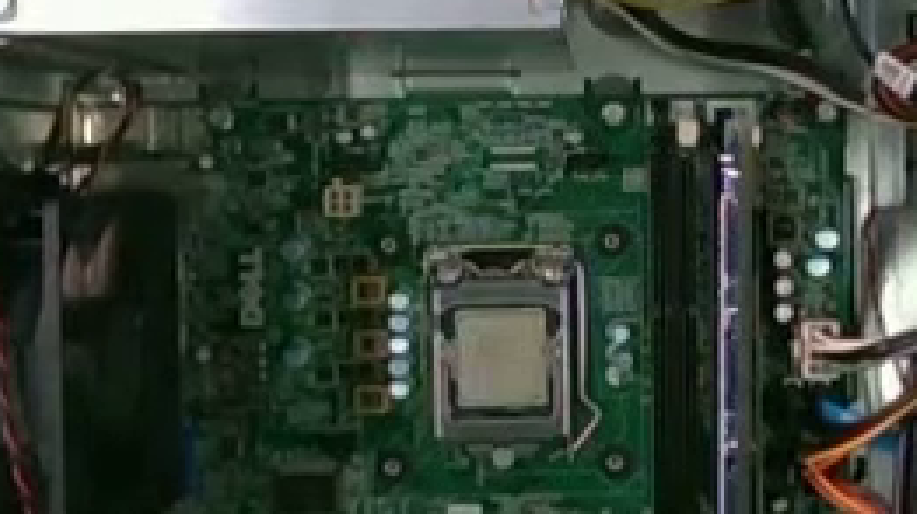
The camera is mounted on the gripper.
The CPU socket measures 2.0 inches across.
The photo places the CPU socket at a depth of 18.4 inches.
